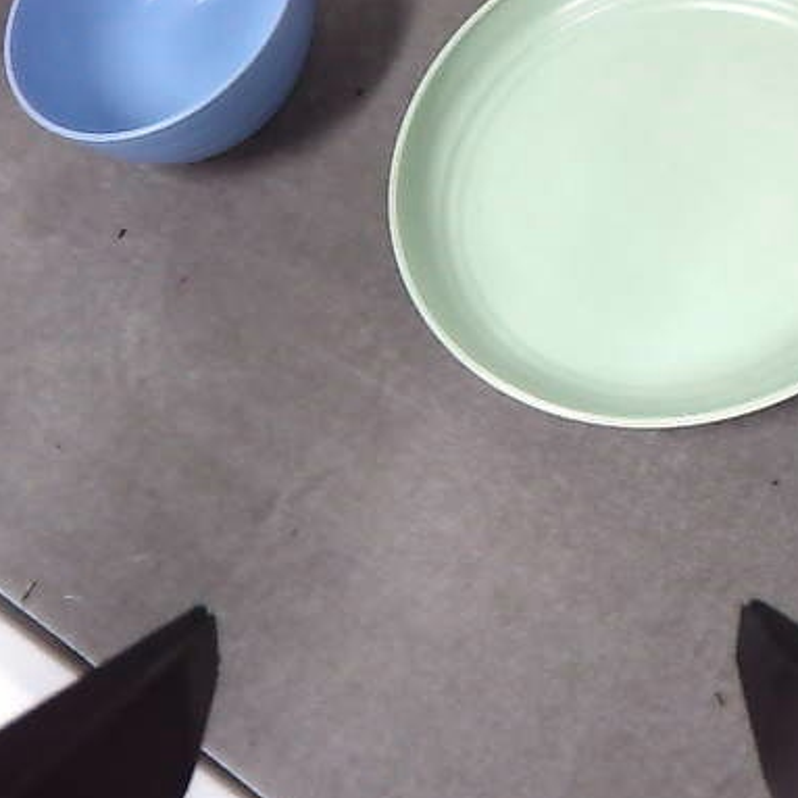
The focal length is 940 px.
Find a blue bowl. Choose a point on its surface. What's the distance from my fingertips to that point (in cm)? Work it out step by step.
Where the fingertips would meet: at (484, 635), depth ~ 12.3 cm
Blue bowl: at (157, 26), depth ~ 43.9 cm
Ahead = object depth - fingertip depth = 43.9 - 12.3 = 31.6 cm
Right of the fingertips ~ -15.0 cm
Down from the fingertips ~ -20.8 cm
Distance = sqrt(ahead**2 + right**2 + down**2) = sqrt(31.6**2 + (-15.0)**2 + (-20.8)**2) = 40.7 cm
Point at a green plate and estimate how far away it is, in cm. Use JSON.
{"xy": [684, 161], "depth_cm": 35.7}
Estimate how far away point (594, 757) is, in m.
0.300
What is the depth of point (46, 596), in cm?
37.3
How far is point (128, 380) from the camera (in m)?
0.395
